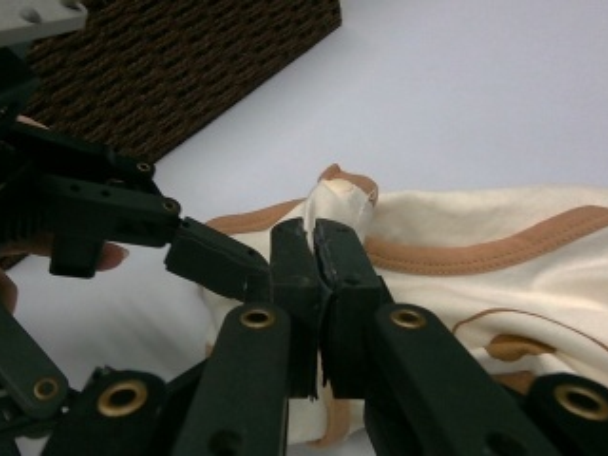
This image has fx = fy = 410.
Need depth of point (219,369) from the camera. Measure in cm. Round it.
6 cm
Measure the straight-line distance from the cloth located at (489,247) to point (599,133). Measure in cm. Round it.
13 cm
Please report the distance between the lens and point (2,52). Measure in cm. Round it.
10 cm
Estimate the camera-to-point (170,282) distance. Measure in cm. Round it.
23 cm
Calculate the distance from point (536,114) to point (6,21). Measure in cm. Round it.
27 cm
